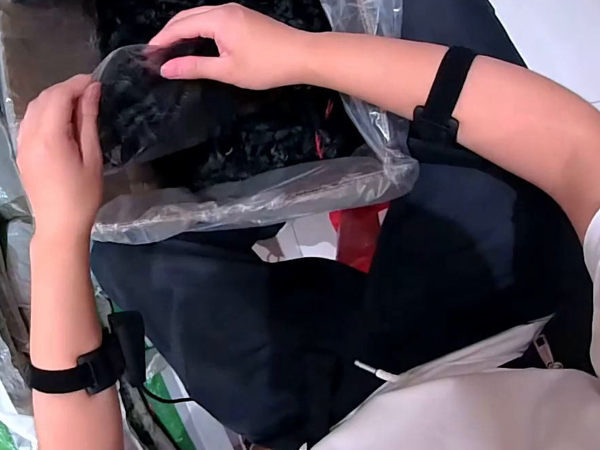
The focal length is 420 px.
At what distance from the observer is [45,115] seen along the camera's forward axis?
25.9 cm

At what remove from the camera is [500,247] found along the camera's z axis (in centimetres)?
35.3

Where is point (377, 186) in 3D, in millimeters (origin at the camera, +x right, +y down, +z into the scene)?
(68, -35, 364)

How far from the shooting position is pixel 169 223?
0.433m

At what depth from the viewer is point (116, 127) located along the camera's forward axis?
342 mm

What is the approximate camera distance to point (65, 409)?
27.2cm

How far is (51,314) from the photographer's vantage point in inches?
11.11

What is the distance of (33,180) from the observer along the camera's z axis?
272 mm

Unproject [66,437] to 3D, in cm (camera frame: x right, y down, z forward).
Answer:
(-18.3, 17.0, 26.8)

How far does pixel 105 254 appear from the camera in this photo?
514mm

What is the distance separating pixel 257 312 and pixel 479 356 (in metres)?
0.251

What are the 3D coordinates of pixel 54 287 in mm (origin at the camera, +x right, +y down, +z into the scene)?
(-189, 45, 282)

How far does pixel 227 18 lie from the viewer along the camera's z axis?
0.310 meters

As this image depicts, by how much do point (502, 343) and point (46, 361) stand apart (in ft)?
1.295
